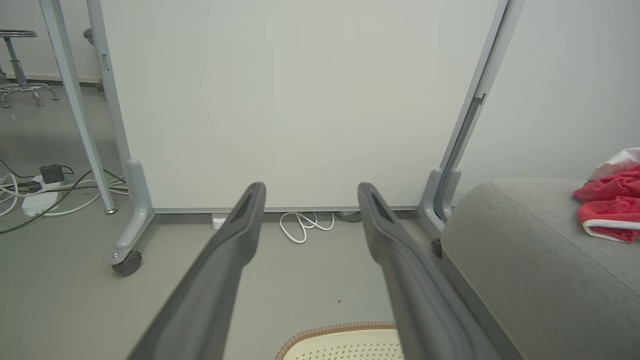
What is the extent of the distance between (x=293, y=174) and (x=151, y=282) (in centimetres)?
46.8

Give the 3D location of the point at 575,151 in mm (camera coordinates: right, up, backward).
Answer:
(998, 79, -905)

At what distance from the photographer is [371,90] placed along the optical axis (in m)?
0.67

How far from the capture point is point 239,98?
2.055 feet

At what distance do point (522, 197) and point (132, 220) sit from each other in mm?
976

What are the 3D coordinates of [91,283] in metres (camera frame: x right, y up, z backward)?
(-0.567, -0.277, -0.576)

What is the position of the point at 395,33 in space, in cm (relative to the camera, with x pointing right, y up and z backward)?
(19.3, 35.2, -61.2)

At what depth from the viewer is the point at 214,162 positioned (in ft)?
2.29

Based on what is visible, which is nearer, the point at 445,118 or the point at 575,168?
the point at 445,118

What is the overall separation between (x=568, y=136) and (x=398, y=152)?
0.68 metres

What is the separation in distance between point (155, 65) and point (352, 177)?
2.003 ft

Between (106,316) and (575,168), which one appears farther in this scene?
(575,168)

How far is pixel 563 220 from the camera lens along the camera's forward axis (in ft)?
1.39

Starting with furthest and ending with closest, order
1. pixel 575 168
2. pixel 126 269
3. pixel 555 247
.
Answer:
pixel 575 168, pixel 126 269, pixel 555 247

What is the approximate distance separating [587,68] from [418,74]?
0.60 meters

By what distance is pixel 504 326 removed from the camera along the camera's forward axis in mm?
458

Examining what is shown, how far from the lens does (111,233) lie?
28.56 inches

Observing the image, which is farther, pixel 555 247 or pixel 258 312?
pixel 258 312

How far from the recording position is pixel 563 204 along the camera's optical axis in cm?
45.9

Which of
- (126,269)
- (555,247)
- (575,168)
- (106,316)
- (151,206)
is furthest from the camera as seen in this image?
(575,168)

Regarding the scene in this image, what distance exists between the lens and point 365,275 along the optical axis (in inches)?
27.48

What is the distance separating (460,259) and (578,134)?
0.77 m

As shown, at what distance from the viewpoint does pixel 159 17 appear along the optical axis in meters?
0.52
